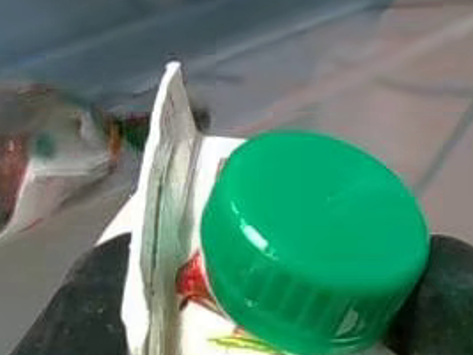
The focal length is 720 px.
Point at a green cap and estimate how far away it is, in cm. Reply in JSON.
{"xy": [312, 231], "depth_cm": 7.6}
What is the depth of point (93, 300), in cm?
7.6
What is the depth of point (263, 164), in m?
0.083
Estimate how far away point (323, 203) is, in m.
0.080
